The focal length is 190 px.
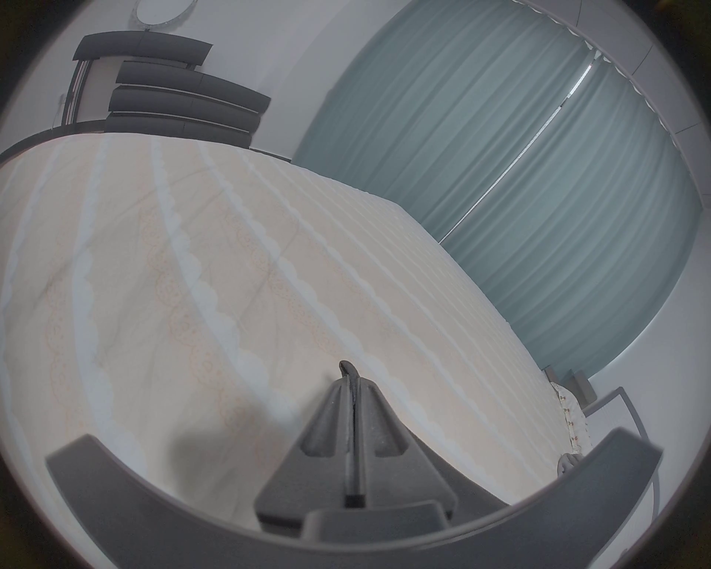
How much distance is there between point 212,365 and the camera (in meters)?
0.08

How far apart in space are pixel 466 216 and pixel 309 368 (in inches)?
53.34

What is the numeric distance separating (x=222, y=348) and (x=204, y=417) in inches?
1.54

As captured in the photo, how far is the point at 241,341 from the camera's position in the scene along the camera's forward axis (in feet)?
0.34

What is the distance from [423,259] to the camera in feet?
1.69

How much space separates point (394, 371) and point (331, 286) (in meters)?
0.10

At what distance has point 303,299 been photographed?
0.16m

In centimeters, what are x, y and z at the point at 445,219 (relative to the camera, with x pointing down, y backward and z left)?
(-44.0, -119.1, -61.2)

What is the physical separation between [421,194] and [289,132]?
1.41m

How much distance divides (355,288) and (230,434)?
0.17 m

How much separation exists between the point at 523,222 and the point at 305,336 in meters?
1.42

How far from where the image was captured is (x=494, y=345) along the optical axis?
16.34 inches

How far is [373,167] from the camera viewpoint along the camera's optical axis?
53.64 inches

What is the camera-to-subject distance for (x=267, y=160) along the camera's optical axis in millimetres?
338

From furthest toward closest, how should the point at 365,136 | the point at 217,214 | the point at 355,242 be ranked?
the point at 365,136 → the point at 355,242 → the point at 217,214

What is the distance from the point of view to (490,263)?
1.10 meters

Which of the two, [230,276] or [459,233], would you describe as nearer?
[230,276]

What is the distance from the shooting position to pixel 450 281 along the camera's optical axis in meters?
0.56

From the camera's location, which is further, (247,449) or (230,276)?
(230,276)

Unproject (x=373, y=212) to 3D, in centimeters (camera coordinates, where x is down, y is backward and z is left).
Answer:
(-21.2, -54.4, -5.6)

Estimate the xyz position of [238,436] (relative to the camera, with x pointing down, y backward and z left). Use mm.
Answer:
(74, -69, 57)

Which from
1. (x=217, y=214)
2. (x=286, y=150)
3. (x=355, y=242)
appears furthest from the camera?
(x=286, y=150)

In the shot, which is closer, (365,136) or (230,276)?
(230,276)
